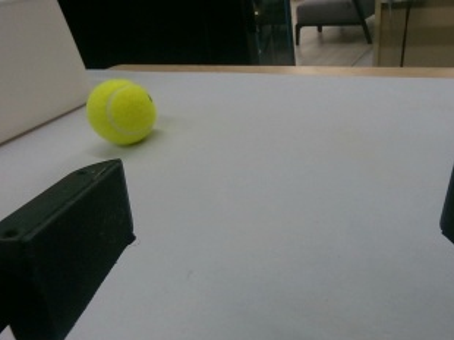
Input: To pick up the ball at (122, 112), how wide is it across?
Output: About 64 millimetres, judging by the image.
